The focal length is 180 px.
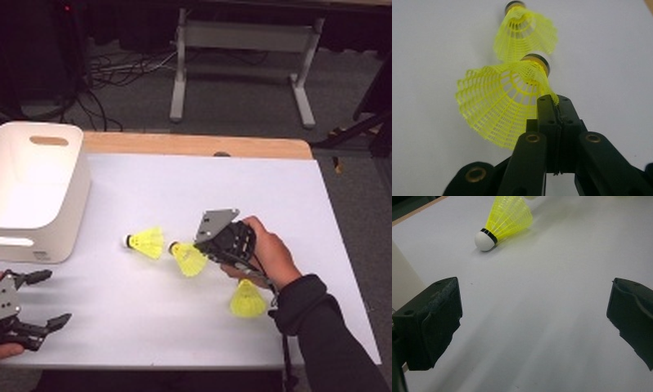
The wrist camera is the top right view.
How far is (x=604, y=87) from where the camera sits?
0.22 meters

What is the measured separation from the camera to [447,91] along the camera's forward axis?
0.572 feet

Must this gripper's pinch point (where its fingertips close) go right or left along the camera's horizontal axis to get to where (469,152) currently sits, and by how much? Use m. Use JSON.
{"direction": "left", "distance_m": 0.065}

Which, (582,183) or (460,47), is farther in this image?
(460,47)

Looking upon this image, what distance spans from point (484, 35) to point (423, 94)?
90 millimetres

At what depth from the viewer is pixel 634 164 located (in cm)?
19.4

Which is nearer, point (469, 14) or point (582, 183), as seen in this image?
point (582, 183)

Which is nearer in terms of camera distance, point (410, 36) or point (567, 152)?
point (567, 152)

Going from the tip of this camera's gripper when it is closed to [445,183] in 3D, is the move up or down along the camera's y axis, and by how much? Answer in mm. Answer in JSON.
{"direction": "down", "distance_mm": 62}

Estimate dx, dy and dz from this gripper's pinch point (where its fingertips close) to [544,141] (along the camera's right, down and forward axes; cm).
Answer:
(-1.0, 0.9, -4.1)

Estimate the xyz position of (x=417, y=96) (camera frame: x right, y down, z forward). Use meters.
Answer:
(-0.094, -0.001, 0.167)

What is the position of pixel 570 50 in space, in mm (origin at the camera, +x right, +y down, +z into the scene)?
(63, -63, 228)

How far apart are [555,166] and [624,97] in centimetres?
18.7

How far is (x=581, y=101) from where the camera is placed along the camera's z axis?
0.21 meters

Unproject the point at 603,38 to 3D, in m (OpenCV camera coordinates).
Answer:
(0.118, -0.087, 0.249)

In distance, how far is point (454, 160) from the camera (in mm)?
157

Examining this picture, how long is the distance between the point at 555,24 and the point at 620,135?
0.545ft

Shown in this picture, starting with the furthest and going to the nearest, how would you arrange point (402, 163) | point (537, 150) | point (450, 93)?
point (450, 93) > point (402, 163) > point (537, 150)

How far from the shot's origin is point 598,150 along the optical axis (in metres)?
0.06

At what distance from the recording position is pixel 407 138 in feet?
0.51

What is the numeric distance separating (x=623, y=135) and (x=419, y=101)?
221mm

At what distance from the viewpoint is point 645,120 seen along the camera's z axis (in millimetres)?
218

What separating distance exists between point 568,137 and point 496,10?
0.20m

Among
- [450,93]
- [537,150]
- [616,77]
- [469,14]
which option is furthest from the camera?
[616,77]

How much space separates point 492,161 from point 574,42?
17.8cm

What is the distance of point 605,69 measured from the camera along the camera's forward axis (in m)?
0.23

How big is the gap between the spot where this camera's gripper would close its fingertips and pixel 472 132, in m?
0.09
